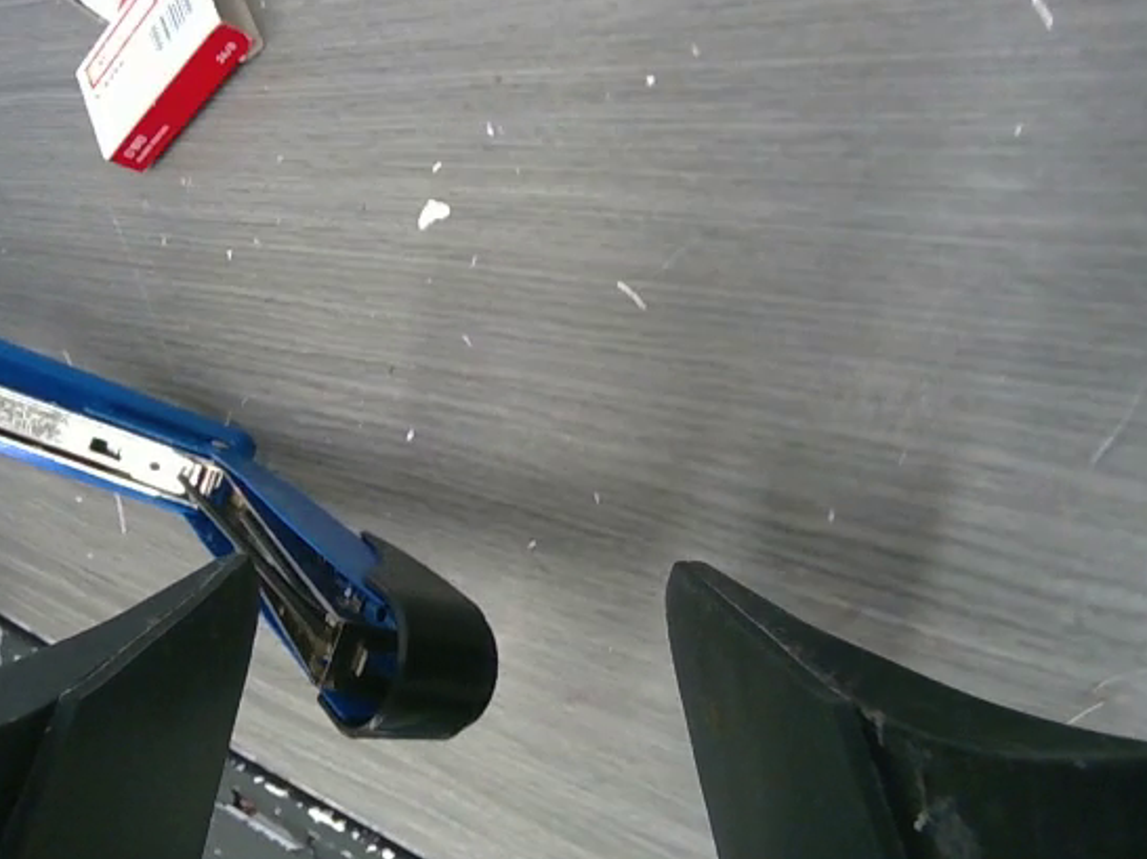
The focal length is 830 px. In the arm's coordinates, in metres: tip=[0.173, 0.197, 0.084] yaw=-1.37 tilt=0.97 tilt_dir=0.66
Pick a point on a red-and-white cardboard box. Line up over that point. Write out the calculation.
Red-and-white cardboard box: at (185, 30)
Going straight down, the gripper lands at: (619, 539)
Offset right in the picture ≈ -0.133 m
Offset up in the picture ≈ 0.153 m
Picture right, in the arm's axes = (cos(yaw), sin(yaw)) = (cos(-1.37), sin(-1.37)) = (0.199, -0.980)
Picture up, in the arm's axes = (-sin(yaw), cos(yaw)) = (0.980, 0.199)
Move = offset right × picture right + offset up × picture up = -0.133 × (0.199, -0.980) + 0.153 × (0.980, 0.199) = (0.123, 0.161) m
Target = tip + move = (0.173, 0.197) + (0.123, 0.161) = (0.296, 0.358) m
Length of the move = √(0.123² + 0.161²) = 0.203 m
Lined up already (within 0.02 m)? 0.203 ≥ 0.02, so no
